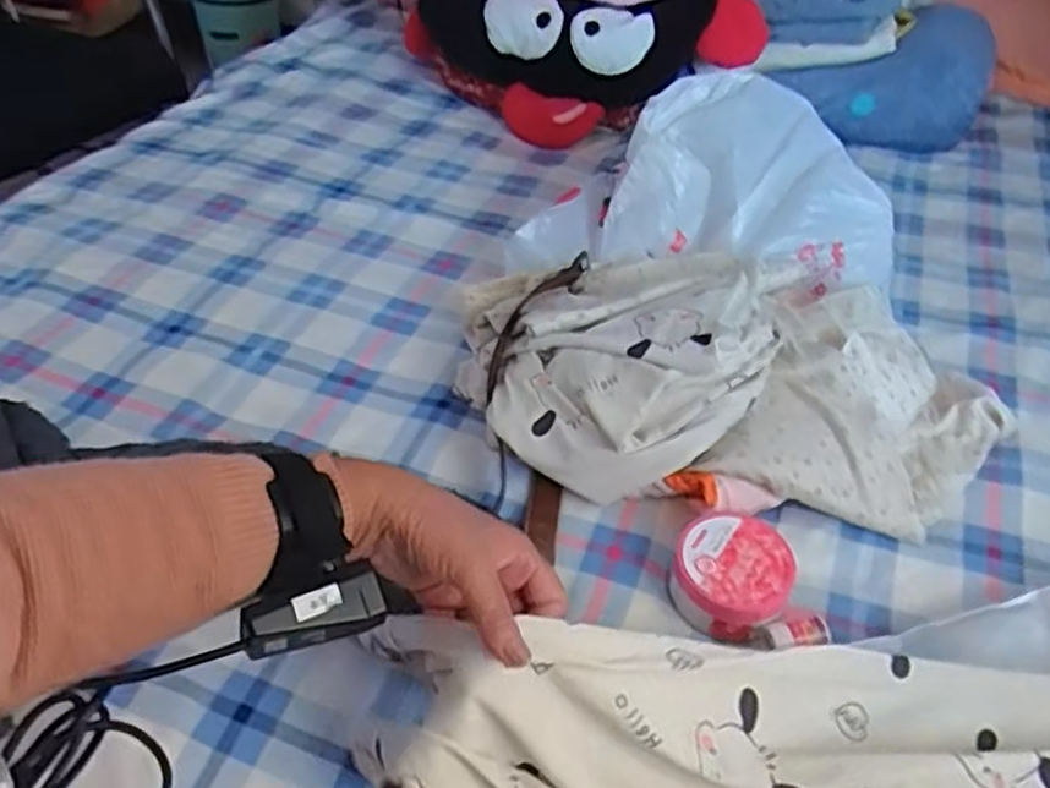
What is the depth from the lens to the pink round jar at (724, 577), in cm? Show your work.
Edge pixels: (733, 512), (733, 642)
Real span across the view ≈ 10.2 cm
Span in the image = 642 - 512 = 130 px
Focal length ≈ 840 px
Depth = focal length · real span / span in the image = 840 · 10.2 / 130 = 65.9 cm
